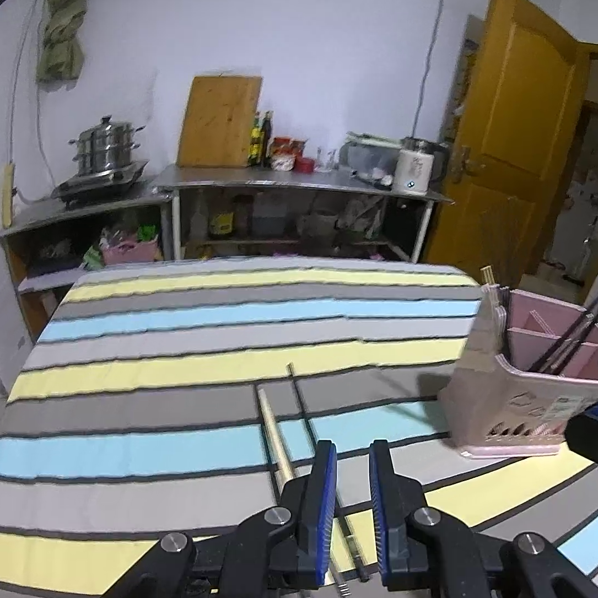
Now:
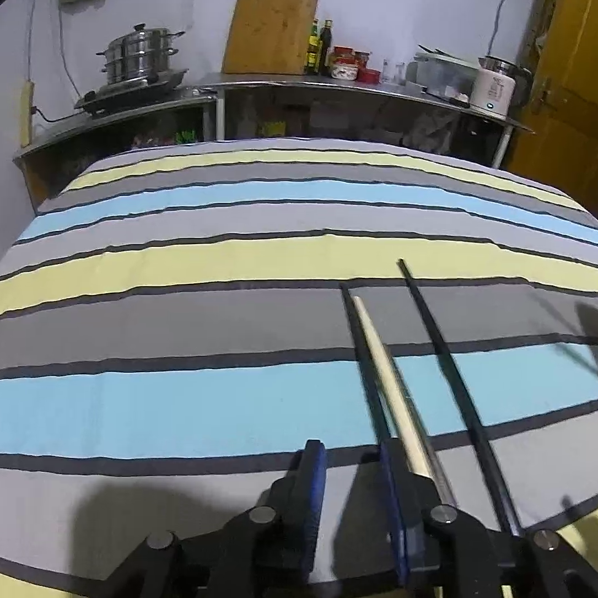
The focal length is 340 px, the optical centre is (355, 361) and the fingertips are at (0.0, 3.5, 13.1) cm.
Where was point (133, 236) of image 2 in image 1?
[129, 350]
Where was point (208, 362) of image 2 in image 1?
[184, 429]
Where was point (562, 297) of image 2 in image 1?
[406, 371]
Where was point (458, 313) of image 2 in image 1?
[320, 393]
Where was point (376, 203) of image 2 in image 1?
[281, 320]
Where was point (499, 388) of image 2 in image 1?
[338, 435]
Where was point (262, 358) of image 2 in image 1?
[210, 426]
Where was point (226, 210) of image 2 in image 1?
[186, 333]
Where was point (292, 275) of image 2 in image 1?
[226, 379]
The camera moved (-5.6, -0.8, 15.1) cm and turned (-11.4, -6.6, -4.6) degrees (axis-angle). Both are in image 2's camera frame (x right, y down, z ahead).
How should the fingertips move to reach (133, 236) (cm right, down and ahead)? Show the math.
Same point in image 1: (129, 350)
Lens distortion: too large to triangulate
Depth ≈ 19.5 cm
Right of the camera ≈ -16.1 cm
Down from the camera ≈ -9.1 cm
Offset = (right, down, depth) - fingertips = (-16.1, -9.1, 19.5) - (0.0, 3.5, 13.1) = (-16.1, -12.6, 6.4) cm
Between the fingers? no
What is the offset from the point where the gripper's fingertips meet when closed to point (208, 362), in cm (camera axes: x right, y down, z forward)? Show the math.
Same point in image 1: (184, 429)
Lens distortion: too large to triangulate
Depth ≈ 14.5 cm
Right of the camera ≈ -6.7 cm
Down from the camera ≈ 0.0 cm
Offset = (right, down, depth) - fingertips = (-6.7, 0.0, 14.5) - (0.0, 3.5, 13.1) = (-6.7, -3.5, 1.4) cm
Between the fingers? no
